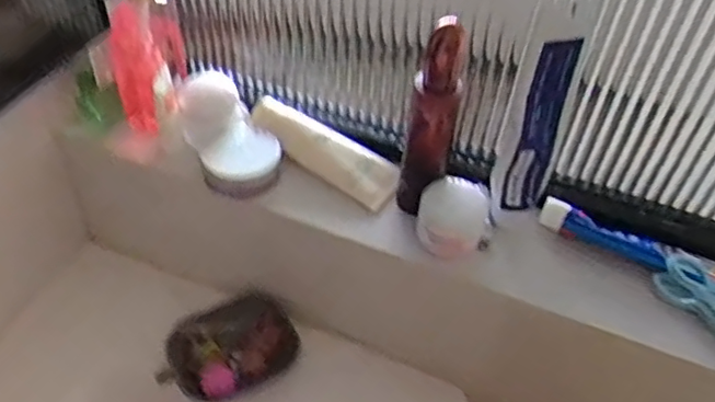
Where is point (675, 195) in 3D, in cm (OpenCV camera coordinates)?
(28.5, -0.5, 59.6)

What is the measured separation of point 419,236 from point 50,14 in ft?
1.09

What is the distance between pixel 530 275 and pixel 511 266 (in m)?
0.02

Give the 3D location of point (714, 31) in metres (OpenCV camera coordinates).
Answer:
(0.250, -0.119, 0.469)

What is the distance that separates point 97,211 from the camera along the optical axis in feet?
2.33

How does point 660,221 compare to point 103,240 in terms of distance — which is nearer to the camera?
point 660,221

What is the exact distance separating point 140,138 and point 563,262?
41.6 cm

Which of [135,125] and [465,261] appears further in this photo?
[135,125]

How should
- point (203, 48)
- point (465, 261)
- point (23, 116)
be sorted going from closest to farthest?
point (465, 261) → point (23, 116) → point (203, 48)

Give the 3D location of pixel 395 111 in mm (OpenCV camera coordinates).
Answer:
(38, -90, 657)

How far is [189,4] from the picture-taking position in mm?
644

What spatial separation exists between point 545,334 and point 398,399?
163 mm

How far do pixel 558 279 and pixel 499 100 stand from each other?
0.573ft

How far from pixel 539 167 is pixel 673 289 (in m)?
0.15

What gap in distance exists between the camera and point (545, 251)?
0.57 metres

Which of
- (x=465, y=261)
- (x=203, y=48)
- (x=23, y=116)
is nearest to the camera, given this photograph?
(x=465, y=261)

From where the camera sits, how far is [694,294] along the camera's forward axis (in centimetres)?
53.0

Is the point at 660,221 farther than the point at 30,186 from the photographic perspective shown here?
No

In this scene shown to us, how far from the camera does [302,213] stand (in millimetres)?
588

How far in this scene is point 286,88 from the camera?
670 millimetres

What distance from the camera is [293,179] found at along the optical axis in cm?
61.6

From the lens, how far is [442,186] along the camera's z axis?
0.57m

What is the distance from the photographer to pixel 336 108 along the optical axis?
2.163 ft
